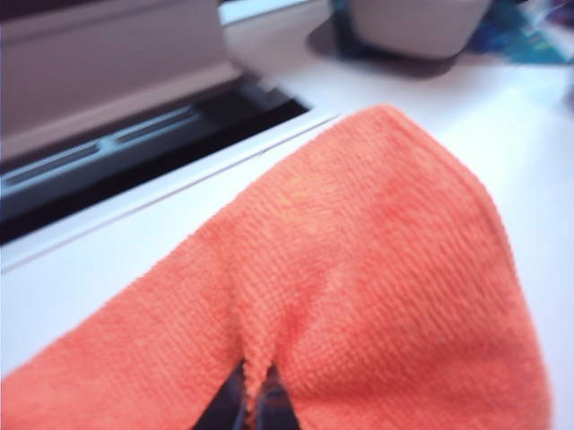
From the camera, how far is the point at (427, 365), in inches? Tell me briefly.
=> Approximately 4.3 inches.
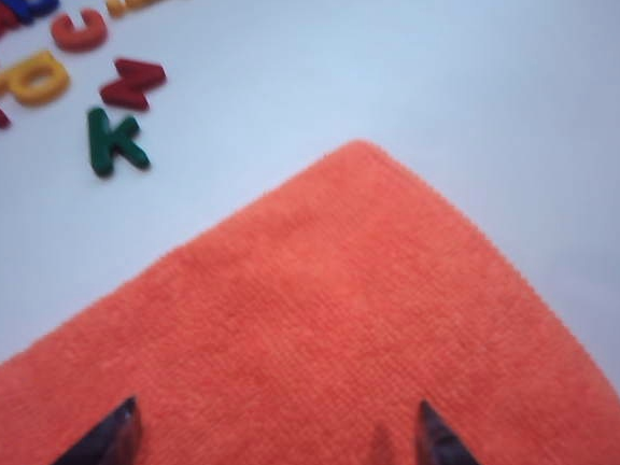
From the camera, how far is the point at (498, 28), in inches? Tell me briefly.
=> Approximately 9.2 inches.
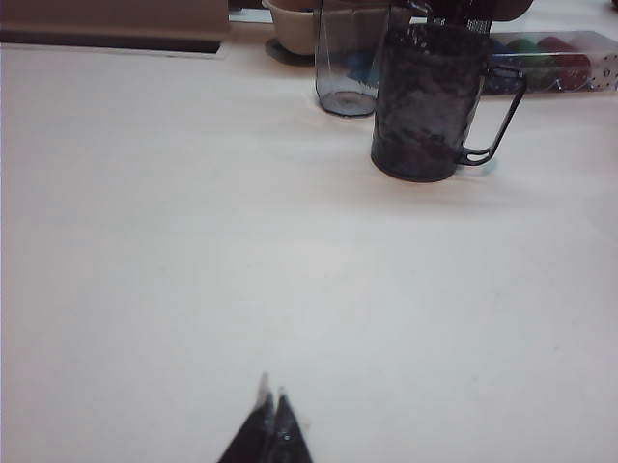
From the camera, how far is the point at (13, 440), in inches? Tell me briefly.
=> Approximately 7.4 inches.
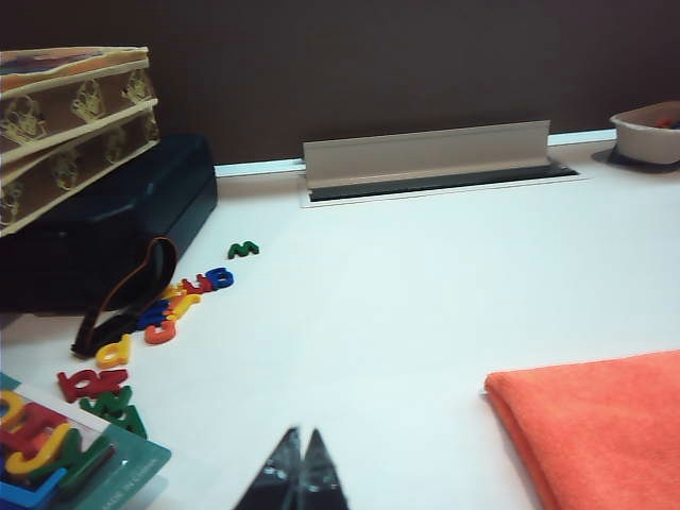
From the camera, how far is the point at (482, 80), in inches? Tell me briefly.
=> Approximately 28.0 inches.
